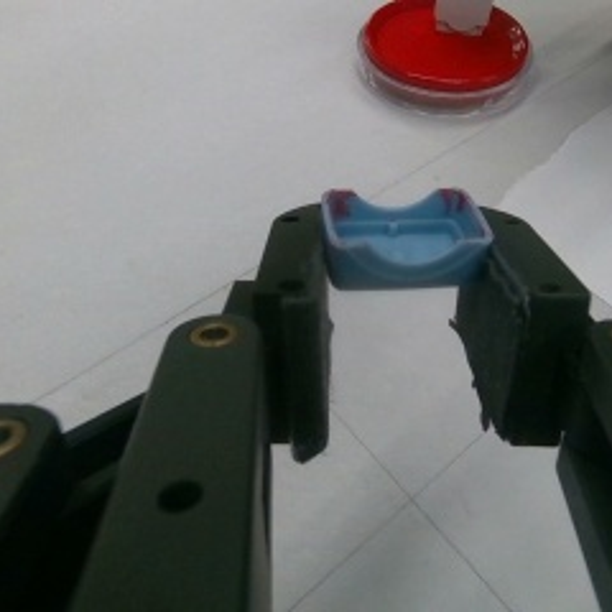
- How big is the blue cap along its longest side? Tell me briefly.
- The estimate for the length of the blue cap is 0.031m.
